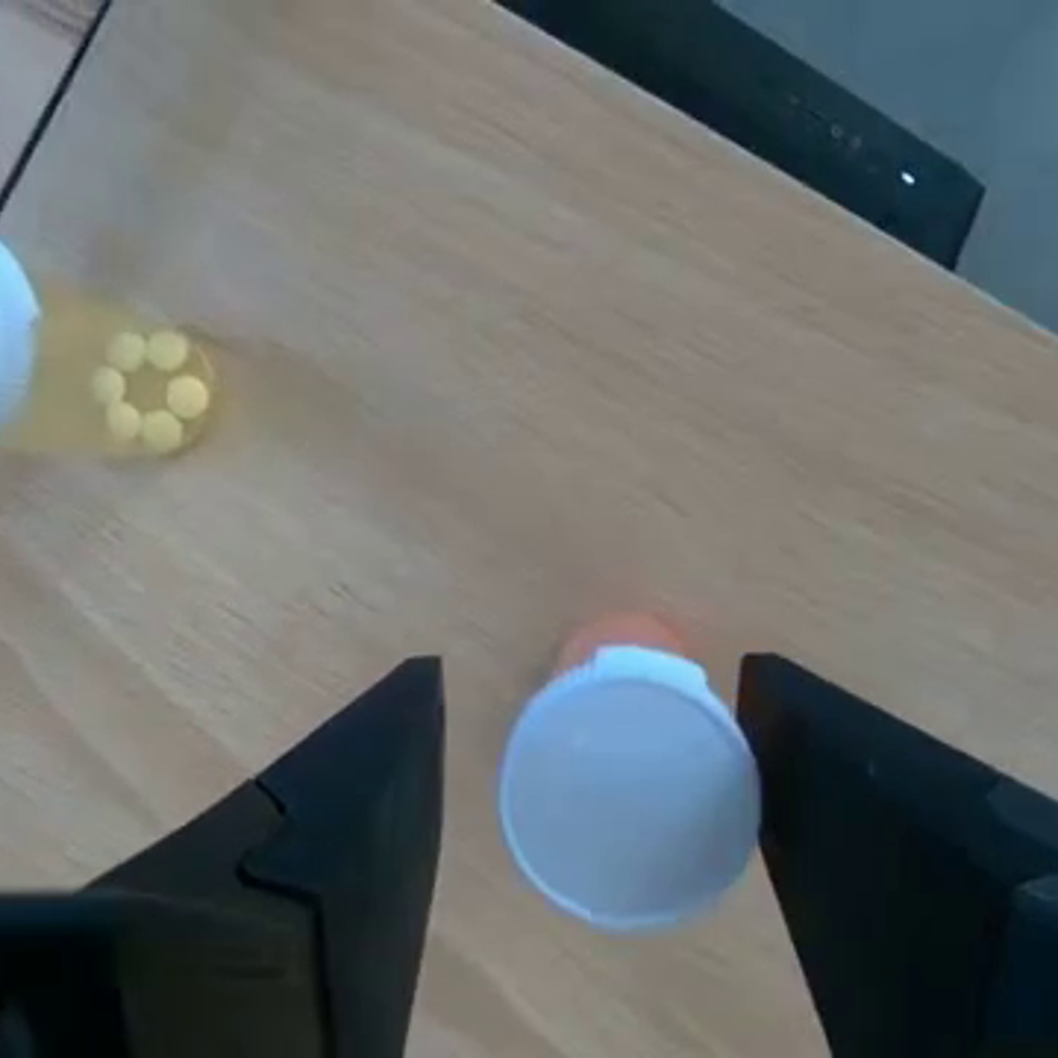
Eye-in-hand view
Tell me if the cap at (630, 768) would slide into a 0.036 meters opening without touching the sides.
(A) No (B) Yes
Answer: (B) Yes
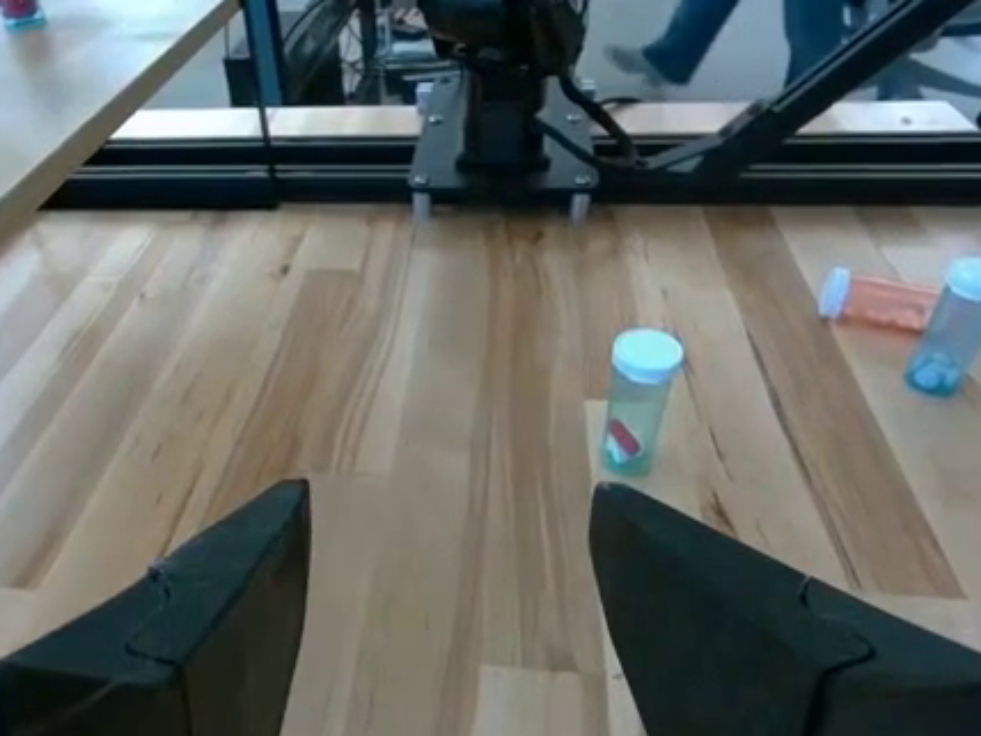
Tell me if the small medicine bottle at (645, 349) would slide into a 0.04 meters opening without touching the sides.
(A) No (B) Yes
Answer: (B) Yes
